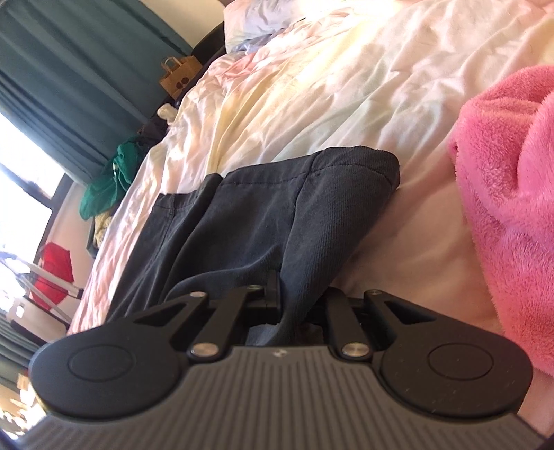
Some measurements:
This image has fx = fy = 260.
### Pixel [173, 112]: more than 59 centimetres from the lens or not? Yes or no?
Yes.

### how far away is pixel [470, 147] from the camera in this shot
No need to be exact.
From the viewpoint of this photo, pixel [470, 147] is 10 centimetres away.

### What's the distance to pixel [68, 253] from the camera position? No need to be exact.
Relative to the camera, pixel [68, 253] sits at a depth of 107 centimetres.

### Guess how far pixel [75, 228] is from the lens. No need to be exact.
In camera coordinates, pixel [75, 228] has a depth of 132 centimetres.

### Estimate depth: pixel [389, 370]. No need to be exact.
From where the picture was taken, pixel [389, 370] is about 5 centimetres away.

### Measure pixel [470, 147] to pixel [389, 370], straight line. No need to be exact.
The straight-line distance between pixel [470, 147] and pixel [389, 370] is 11 centimetres.

